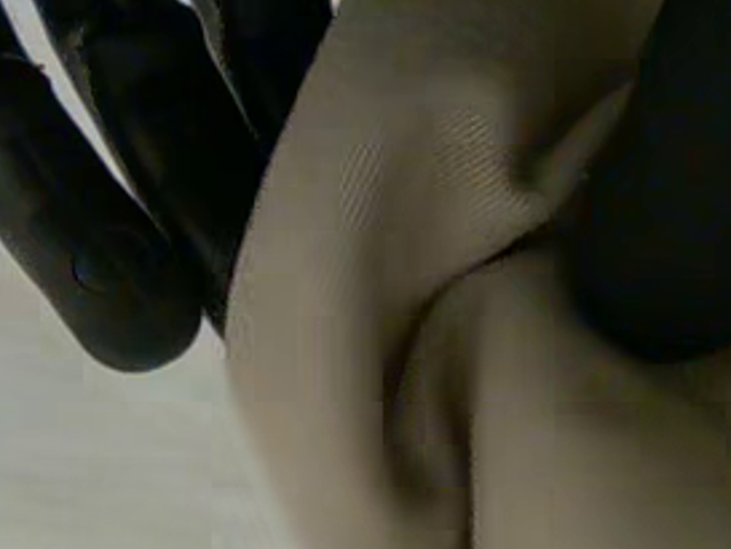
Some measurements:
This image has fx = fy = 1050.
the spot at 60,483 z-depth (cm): 48.9
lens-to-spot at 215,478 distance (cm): 52.4
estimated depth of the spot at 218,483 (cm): 52.4
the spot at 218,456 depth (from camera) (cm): 52.8
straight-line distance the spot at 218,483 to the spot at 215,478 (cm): 0.3
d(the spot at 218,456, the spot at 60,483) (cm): 7.9
